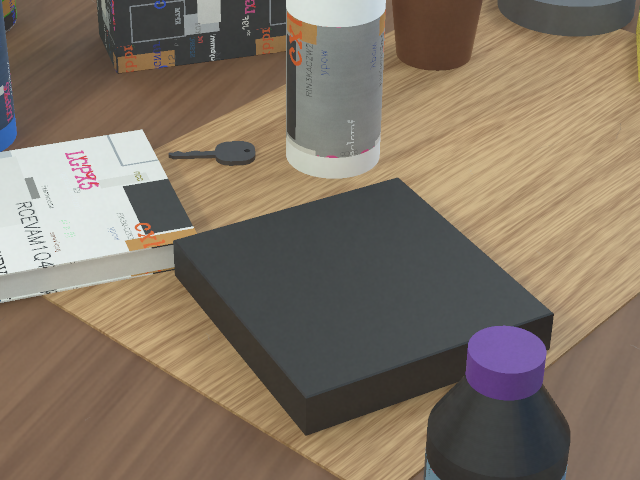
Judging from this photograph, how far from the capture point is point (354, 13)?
85.9cm

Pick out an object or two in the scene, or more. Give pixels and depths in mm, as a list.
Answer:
- bottle [498, 415]: 562 mm

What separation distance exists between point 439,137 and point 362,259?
18.9cm

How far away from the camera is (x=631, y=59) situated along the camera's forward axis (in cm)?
106.2

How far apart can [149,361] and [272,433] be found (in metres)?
0.087

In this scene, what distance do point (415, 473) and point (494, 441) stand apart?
13.8cm

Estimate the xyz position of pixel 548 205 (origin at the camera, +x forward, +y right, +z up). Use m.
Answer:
(0.895, 0.139, 0.021)

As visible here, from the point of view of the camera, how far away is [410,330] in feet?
2.449

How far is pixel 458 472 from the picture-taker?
570mm

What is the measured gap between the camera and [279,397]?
0.732m

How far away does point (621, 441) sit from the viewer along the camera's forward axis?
71.8 centimetres

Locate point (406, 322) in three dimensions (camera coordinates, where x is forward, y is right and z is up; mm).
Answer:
(752, 44, -42)

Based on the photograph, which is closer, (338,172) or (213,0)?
(338,172)

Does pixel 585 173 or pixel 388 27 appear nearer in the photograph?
pixel 585 173

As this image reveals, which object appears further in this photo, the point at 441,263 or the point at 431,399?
the point at 441,263

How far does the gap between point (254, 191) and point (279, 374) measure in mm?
205

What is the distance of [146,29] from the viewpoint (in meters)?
1.025

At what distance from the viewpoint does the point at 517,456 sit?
1.847ft
